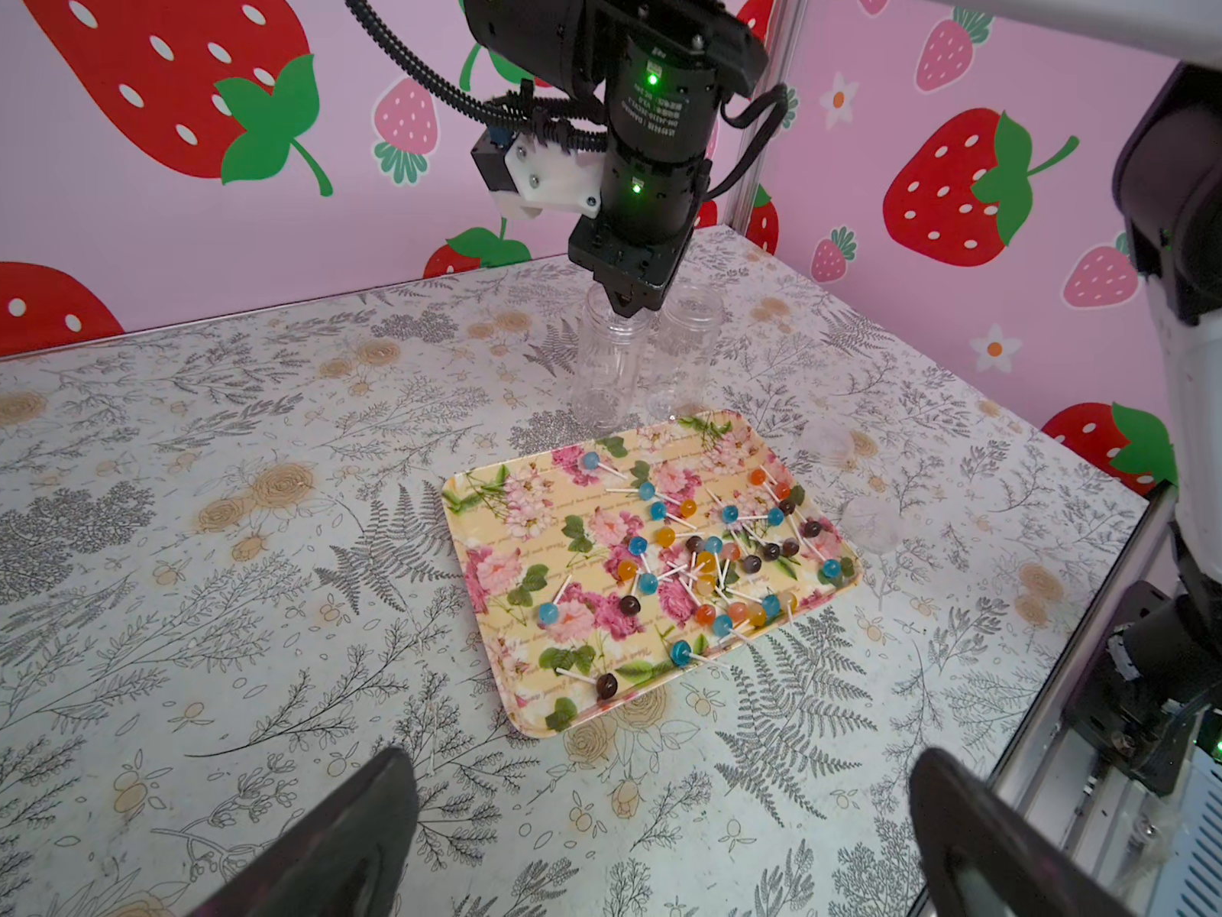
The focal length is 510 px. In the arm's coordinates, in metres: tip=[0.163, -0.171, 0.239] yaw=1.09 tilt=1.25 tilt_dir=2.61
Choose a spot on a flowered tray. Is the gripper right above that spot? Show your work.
Flowered tray: at (493, 494)
Where the gripper would land: below the image
Error right in the image ≈ -0.106 m
Error up in the image ≈ 0.248 m
Image right, in the arm's axes = (cos(yaw), sin(yaw)) = (cos(1.09), sin(1.09)) = (0.462, 0.887)
Image up, in the arm's axes = (-sin(yaw), cos(yaw)) = (-0.887, 0.462)
Move = error right × image right + error up × image up = -0.106 × (0.462, 0.887) + 0.248 × (-0.887, 0.462) = (-0.269, 0.021) m
New position = tip + move = (0.163, -0.171) + (-0.269, 0.021) = (-0.106, -0.150) m
Distance to move = √((-0.269)² + 0.021²) = 0.270 m
Lined up (within 0.02 m)? 0.270 ≥ 0.02, so no
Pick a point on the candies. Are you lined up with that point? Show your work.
Candies: at (705, 556)
Where the gripper would land: below the image
Error right in the image ≈ 0.064 m
Error up in the image ≈ 0.205 m
Image right, in the arm's axes = (cos(yaw), sin(yaw)) = (cos(1.09), sin(1.09)) = (0.462, 0.887)
Image up, in the arm's axes = (-sin(yaw), cos(yaw)) = (-0.887, 0.462)
Move = error right × image right + error up × image up = 0.064 × (0.462, 0.887) + 0.205 × (-0.887, 0.462) = (-0.152, 0.151) m
New position = tip + move = (0.163, -0.171) + (-0.152, 0.151) = (0.011, -0.020) m
Distance to move = √((-0.152)² + 0.151²) = 0.214 m
Lined up (within 0.02 m)? 0.214 ≥ 0.02, so no
